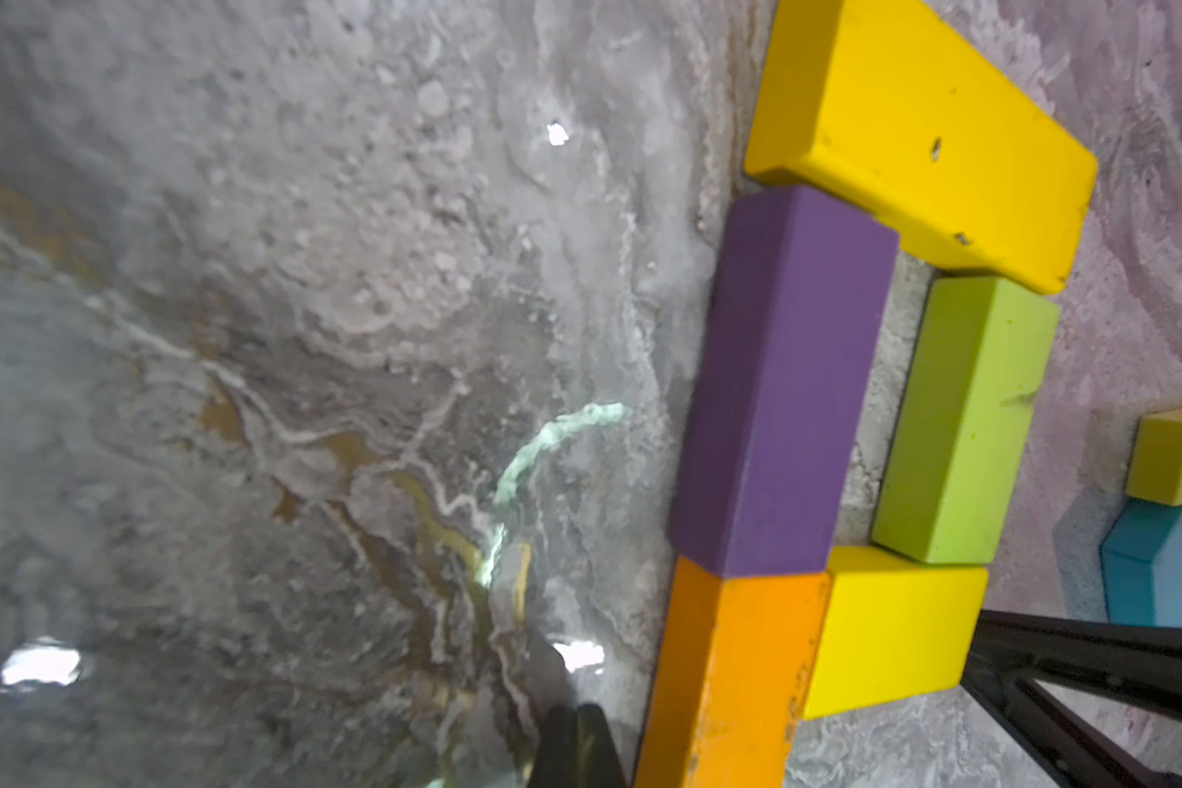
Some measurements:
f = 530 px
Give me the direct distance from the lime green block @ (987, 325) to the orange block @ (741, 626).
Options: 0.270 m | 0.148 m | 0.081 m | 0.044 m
0.081 m
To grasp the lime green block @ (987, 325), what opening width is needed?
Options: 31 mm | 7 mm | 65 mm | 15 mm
31 mm
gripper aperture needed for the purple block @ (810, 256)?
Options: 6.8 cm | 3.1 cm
3.1 cm
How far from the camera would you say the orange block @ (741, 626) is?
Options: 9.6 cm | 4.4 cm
9.6 cm
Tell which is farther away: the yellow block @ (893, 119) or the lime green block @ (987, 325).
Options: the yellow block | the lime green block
the lime green block
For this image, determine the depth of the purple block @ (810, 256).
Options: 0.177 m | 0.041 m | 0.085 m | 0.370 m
0.085 m
